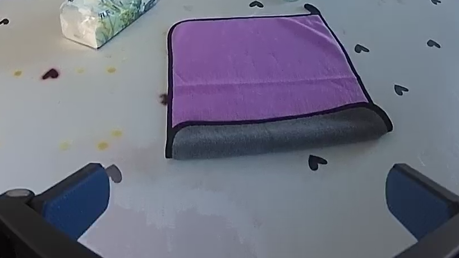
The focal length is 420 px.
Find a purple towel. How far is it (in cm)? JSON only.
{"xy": [237, 72], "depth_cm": 64.6}
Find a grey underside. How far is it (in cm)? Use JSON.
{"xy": [353, 125], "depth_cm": 54.8}
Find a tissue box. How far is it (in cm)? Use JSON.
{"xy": [94, 16], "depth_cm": 64.7}
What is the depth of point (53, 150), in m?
0.499
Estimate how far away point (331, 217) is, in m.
0.453
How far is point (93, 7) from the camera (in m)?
0.651
